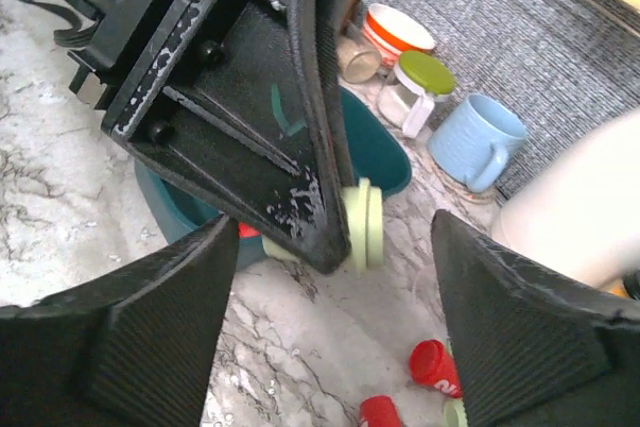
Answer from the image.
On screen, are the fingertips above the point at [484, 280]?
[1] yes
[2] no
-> [1] yes
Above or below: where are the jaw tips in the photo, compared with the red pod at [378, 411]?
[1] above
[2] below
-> [1] above
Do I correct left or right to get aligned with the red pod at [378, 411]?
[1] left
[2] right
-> [2] right
